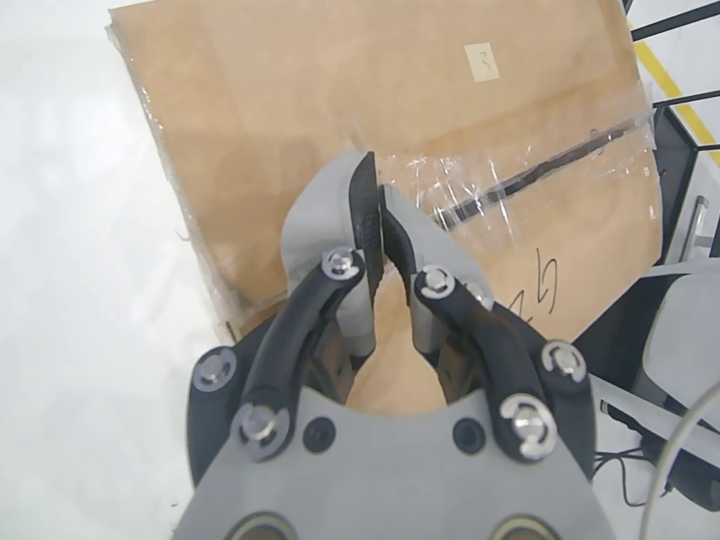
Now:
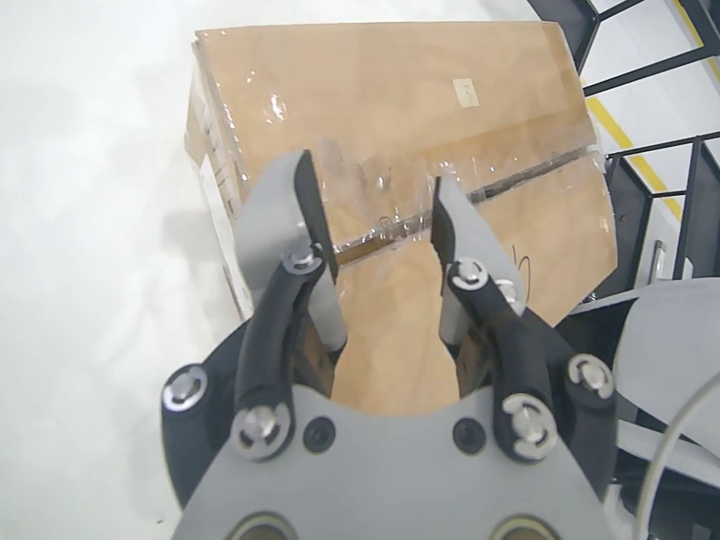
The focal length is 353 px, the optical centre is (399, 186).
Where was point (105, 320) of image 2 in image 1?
[99, 319]
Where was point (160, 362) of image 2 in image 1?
[161, 357]
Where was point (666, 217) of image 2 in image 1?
[711, 172]
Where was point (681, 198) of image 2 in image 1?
out of view
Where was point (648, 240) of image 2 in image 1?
[689, 196]
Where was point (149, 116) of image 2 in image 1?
[122, 98]
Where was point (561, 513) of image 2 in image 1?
on the gripper
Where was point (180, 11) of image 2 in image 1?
out of view
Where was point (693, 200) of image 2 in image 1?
out of view
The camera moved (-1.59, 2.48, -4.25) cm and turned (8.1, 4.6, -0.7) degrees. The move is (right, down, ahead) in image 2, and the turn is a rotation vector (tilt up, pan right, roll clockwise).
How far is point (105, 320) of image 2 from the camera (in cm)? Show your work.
In image 1: (99, 319)
Lens distortion: too large to triangulate
Estimated depth ≈ 24.9 cm
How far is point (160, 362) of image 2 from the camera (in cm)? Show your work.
In image 1: (161, 357)
Lens distortion: too large to triangulate
Estimated depth ≈ 26.4 cm
